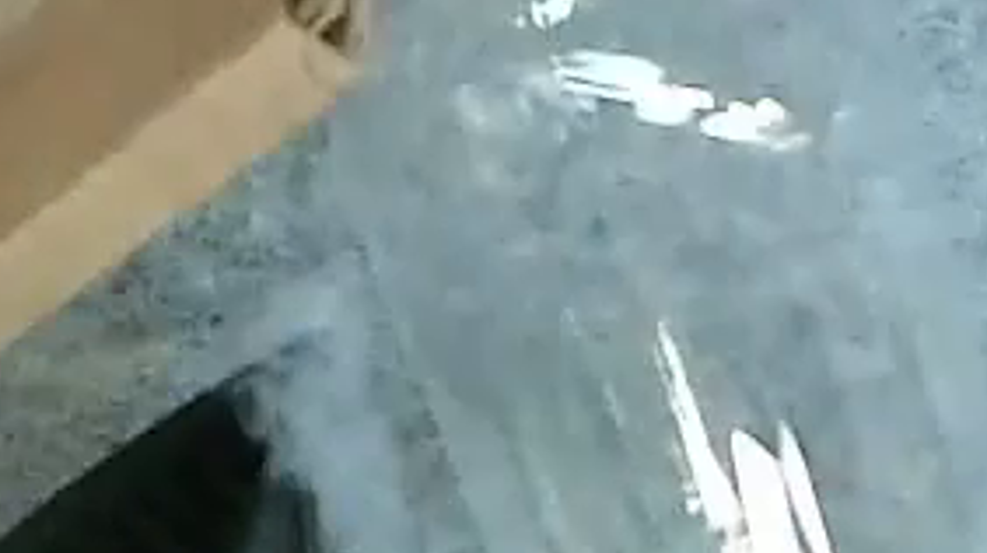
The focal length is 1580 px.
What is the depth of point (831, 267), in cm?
14.2
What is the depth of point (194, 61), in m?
0.104
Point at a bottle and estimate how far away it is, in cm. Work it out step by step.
Position in the image: (715, 432)
Endpoints: (446, 445), (918, 249)
Size in the image = √((918 − 446)² + (445 − 249)²) = 511 px
Actual size ≈ 4.7 cm
Distance = focal length × actual size ÷ size in the image = 1580 × 4.7 ÷ 511 = 14.5 cm
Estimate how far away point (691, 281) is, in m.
0.136
